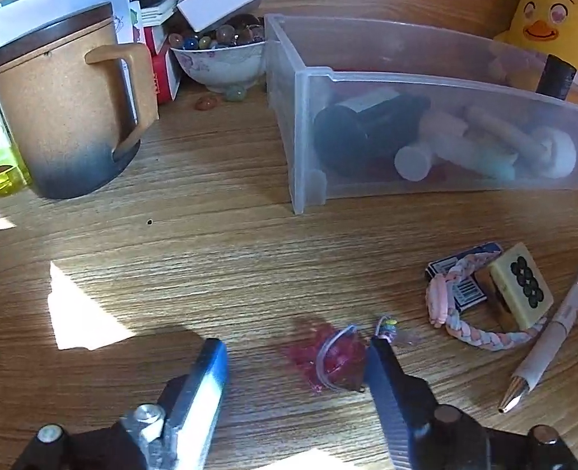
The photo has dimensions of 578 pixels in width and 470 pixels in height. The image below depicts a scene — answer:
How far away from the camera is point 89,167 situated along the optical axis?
0.19 metres

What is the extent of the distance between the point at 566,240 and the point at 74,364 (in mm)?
282

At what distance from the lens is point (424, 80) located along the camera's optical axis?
0.445 feet

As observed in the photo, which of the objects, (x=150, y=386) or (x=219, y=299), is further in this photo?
(x=219, y=299)

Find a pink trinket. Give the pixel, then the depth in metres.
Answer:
(331, 361), 0.121 metres

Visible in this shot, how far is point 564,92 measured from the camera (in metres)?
0.18

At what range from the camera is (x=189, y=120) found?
0.27 m

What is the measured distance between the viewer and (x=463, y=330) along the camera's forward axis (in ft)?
0.39

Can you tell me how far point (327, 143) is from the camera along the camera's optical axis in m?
0.16

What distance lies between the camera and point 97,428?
0.334 feet

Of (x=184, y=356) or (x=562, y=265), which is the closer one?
(x=184, y=356)

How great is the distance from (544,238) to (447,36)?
20.7 centimetres

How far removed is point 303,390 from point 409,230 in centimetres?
10.1

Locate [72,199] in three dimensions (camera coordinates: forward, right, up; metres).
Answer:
(0.200, -0.147, 0.027)

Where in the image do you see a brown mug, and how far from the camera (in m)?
(66,101), 0.153 m

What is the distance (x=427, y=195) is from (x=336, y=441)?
149 mm

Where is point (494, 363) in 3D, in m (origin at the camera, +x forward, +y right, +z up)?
(0.118, 0.086, -0.053)

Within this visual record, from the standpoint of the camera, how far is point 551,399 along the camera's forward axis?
102 millimetres

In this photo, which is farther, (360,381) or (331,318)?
(331,318)
